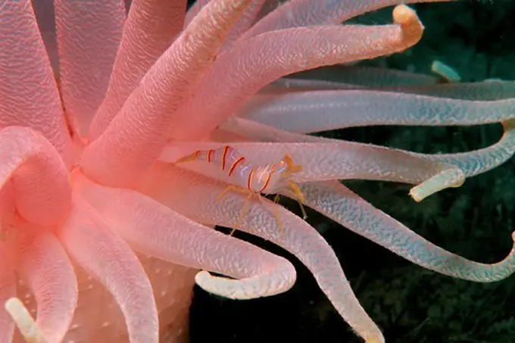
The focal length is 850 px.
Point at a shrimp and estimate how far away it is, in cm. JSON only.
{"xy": [251, 177], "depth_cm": 17.9}
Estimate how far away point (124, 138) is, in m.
0.178
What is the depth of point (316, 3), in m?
0.202
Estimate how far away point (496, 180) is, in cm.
22.3
